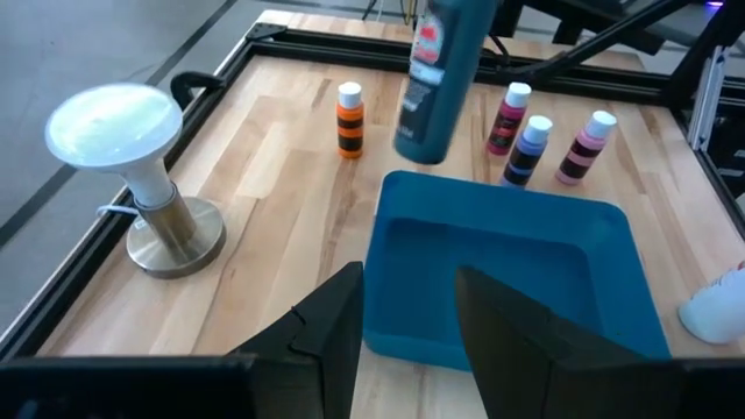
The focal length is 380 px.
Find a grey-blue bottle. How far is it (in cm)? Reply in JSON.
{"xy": [441, 75], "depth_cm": 27.8}
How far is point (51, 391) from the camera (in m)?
0.04
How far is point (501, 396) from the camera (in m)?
0.08
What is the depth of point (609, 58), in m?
0.72
